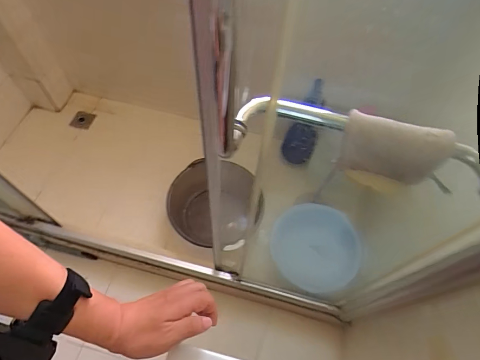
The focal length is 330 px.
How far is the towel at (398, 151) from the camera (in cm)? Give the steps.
Edge pixels: (343, 129), (453, 153)
Physical size ≈ 16.2 cm
Apparent size = √((453 - 343)² + (153 - 129)²) = 113 px
Distance from the camera = focal length × physical size / apparent size = 330 × 16.2 / 113 = 47.3 cm
